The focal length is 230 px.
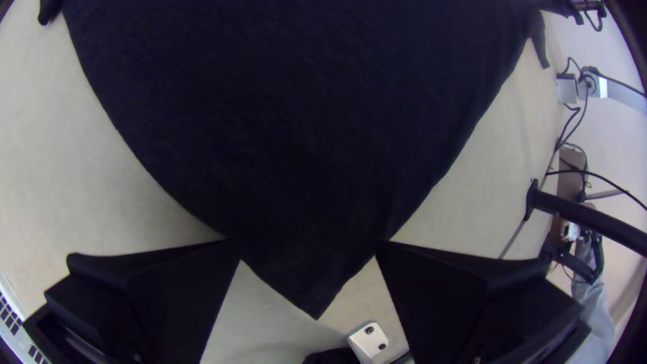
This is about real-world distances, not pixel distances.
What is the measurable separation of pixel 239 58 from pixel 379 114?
0.080 metres

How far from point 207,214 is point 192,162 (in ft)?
0.088

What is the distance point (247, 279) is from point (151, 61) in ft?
0.417

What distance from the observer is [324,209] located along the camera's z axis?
12.5 centimetres

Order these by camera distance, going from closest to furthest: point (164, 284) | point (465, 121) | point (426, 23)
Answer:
point (164, 284)
point (426, 23)
point (465, 121)

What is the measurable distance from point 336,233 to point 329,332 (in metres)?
0.087

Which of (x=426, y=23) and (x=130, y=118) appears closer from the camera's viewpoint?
(x=130, y=118)

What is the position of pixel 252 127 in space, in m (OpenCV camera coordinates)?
(-0.026, -0.028, 0.105)

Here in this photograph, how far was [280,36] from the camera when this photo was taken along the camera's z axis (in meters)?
0.097

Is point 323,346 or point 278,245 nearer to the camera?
point 278,245

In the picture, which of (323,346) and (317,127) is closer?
(317,127)

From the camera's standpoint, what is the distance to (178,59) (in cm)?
8.5

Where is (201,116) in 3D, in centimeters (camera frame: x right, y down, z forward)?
(-4.9, -3.2, 9.6)

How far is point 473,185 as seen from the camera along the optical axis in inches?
6.50

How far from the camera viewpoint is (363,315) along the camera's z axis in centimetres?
15.7

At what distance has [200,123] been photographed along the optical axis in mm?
97

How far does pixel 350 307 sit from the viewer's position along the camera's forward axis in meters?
0.150

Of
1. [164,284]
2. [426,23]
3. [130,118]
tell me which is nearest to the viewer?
[164,284]

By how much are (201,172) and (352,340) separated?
6.57 inches

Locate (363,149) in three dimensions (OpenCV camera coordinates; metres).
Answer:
(0.031, -0.020, 0.124)

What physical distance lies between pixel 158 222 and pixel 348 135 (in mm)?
109

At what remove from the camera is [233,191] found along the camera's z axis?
0.109 metres

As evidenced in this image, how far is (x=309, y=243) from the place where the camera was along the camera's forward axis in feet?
0.413
